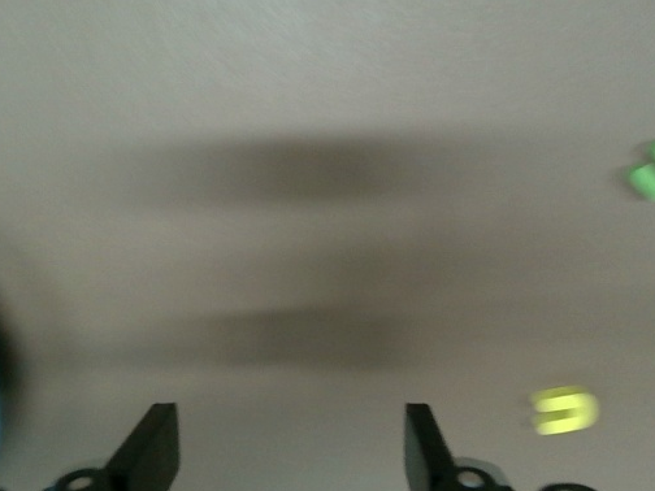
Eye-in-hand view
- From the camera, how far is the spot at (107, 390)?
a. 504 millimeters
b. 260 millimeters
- b
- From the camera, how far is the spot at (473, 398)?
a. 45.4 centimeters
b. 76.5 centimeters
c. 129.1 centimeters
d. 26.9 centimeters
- d
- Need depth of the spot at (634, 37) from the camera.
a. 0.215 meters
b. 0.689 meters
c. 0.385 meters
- a
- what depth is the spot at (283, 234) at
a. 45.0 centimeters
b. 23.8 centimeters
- b
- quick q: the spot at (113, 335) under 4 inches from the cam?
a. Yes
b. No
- b
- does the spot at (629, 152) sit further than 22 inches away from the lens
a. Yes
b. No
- b
